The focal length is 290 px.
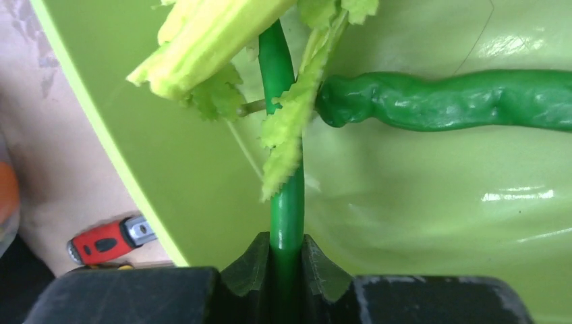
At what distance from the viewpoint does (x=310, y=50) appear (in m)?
0.107

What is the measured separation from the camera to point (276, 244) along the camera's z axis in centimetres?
11.3

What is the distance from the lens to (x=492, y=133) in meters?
0.129

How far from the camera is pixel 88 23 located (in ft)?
0.420

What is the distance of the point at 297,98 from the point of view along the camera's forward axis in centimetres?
10.6

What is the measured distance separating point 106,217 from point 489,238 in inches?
12.59

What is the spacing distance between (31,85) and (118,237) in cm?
17.7

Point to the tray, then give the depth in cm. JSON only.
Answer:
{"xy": [405, 203], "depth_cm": 15.5}

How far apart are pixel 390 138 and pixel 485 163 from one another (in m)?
0.044

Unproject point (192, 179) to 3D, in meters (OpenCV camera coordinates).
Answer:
(-0.049, 0.007, 0.144)

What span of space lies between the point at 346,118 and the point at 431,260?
0.090 m

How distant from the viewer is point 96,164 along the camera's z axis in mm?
273

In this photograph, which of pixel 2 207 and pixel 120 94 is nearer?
pixel 120 94

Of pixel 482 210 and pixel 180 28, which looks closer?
pixel 180 28

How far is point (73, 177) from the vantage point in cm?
29.8

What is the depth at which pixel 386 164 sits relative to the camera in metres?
0.154

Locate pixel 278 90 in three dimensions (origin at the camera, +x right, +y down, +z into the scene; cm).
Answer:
(-0.5, -2.8, 11.0)

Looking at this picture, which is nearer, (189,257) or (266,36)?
(266,36)
